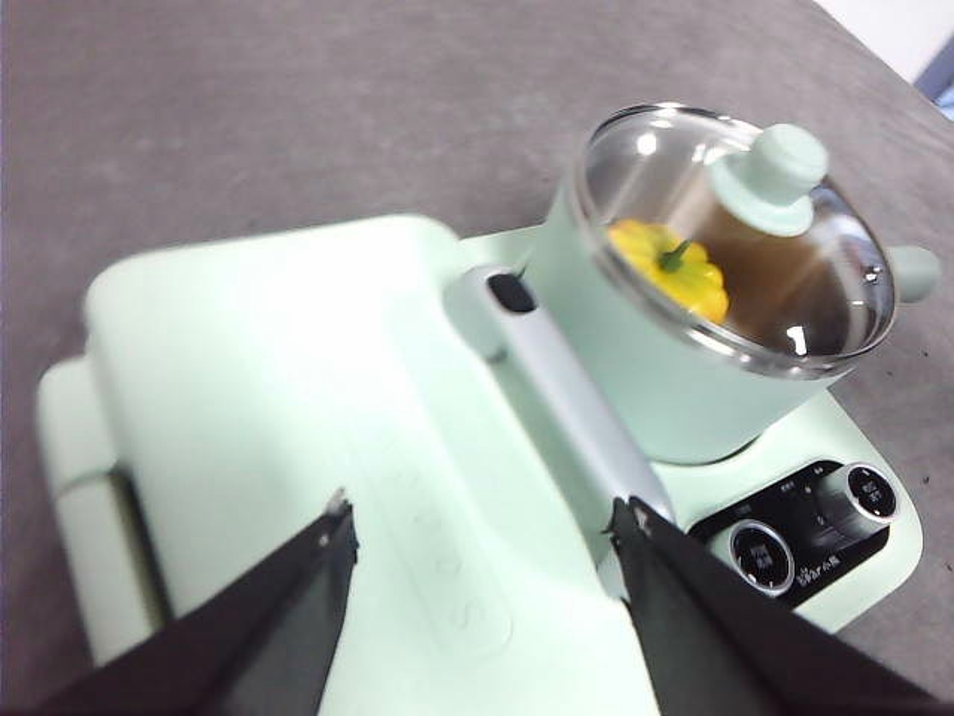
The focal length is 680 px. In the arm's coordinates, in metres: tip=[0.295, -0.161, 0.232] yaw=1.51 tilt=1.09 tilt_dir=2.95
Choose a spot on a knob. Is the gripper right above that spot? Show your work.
Knob: pixel (747, 545)
Spot straight below the gripper: (397, 699)
Gap right in the image ≈ 0.146 m
Gap up in the image ≈ 0.072 m
Image right, in the arm's axes = (cos(yaw), sin(yaw)) = (cos(1.51), sin(1.51)) = (0.061, 0.998)
Image up, in the arm's axes = (-sin(yaw), cos(yaw)) = (-0.998, 0.061)
Move = gap right × image right + gap up × image up = 0.146 × (0.061, 0.998) + 0.072 × (-0.998, 0.061) = (-0.063, 0.150) m
Target = tip + move = (0.295, -0.161) + (-0.063, 0.150) = (0.232, -0.011) m
Length of the move = √((-0.063)² + 0.150²) = 0.163 m
Lined up (within 0.02 m)? 0.163 ≥ 0.02, so no
